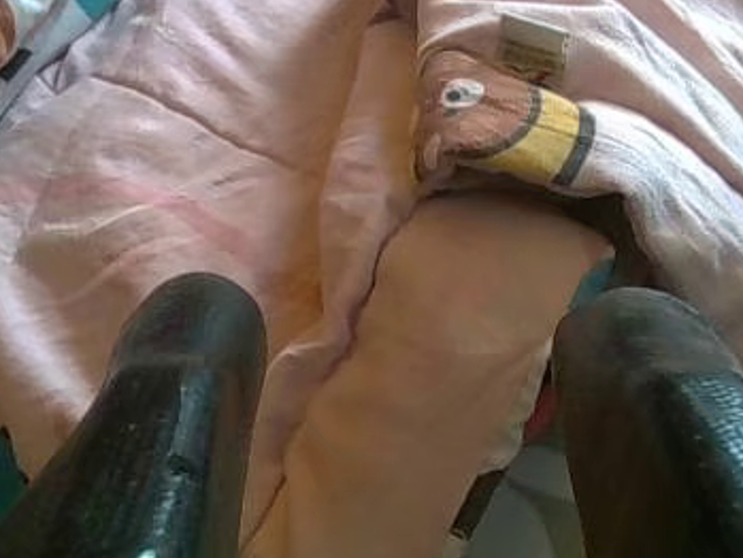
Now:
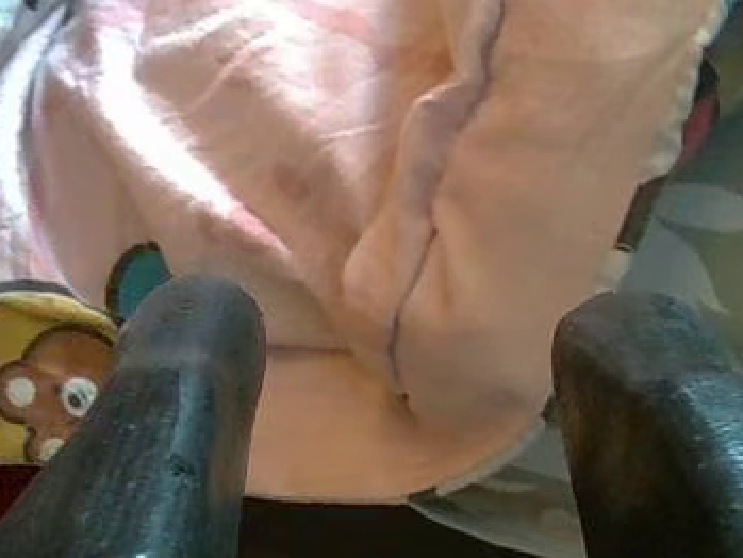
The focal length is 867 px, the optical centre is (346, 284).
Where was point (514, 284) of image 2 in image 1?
[351, 548]
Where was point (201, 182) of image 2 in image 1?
[64, 378]
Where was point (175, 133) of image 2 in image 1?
[47, 324]
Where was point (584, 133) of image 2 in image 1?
[433, 415]
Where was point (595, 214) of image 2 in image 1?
[434, 494]
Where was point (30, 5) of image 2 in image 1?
out of view
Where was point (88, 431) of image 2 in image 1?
on the gripper
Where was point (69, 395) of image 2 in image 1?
out of view
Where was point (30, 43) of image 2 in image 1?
out of view
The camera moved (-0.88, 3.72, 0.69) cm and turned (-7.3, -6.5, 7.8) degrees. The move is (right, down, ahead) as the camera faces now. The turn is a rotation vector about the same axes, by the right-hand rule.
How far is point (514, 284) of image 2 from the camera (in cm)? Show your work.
In image 1: (351, 548)
Lens distortion: small
Corrected for the turn = (351, 548) rotated by (7.3, 6.5, -7.8) degrees = (476, 424)
Shift in y = 424 - 284 = 140 px
Pixels from centre = 424 - 284 = 140 px
Depth = (focal length × move down - pixels from centre × move ahead) / shift = (867 × 3.72 - 140 × 0.69) / 140 = (3225.24 - 96.6) / 140 = 3128.64 / 140 = 22.3 cm
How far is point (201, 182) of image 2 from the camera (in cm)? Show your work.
In image 1: (64, 378)
Lens distortion: small
Corrected for the turn = (64, 378) rotated by (7.3, 6.5, -7.8) degrees = (178, 296)
Shift in y = 296 - 182 = 114 px
Pixels from centre = 296 - 284 = 12 px
Depth = (focal length × move down - pixels from centre × move ahead) / shift = (867 × 3.72 - 12 × 0.69) / 114 = (3225.24 - 8.28) / 114 = 3216.96 / 114 = 28.2 cm
